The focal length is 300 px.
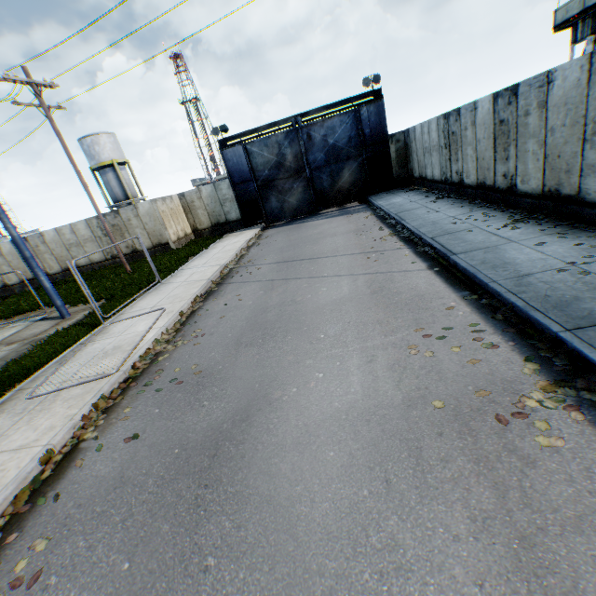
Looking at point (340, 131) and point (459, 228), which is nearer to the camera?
point (459, 228)

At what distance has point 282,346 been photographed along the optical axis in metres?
5.93

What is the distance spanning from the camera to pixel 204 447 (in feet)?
13.4

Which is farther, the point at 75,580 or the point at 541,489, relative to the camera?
the point at 75,580

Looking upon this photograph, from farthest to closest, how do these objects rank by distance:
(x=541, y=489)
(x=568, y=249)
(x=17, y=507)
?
(x=568, y=249) → (x=17, y=507) → (x=541, y=489)

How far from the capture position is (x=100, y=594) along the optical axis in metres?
2.77

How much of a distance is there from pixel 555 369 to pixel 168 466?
202 inches

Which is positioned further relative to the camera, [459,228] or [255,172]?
[255,172]

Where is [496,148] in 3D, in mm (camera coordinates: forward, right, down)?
(9641, 6432, -4835)

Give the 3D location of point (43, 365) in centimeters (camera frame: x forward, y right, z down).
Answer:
(814, -696, 184)

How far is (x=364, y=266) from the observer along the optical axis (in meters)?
8.84

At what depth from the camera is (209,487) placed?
11.5ft

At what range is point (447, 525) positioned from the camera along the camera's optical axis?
2.56 m

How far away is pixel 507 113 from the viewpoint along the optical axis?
28.8 ft

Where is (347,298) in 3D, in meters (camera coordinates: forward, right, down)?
(7.17, 1.20, 0.01)

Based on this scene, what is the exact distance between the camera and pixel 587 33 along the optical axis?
15.1 meters

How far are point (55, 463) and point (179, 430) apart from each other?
1.98 metres

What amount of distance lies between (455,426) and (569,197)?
7.20 meters

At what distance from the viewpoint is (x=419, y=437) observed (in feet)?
11.1

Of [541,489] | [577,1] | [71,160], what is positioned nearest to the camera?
[541,489]

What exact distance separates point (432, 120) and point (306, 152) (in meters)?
8.50

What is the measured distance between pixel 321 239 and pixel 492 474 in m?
11.5

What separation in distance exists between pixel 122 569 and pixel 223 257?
12690 millimetres
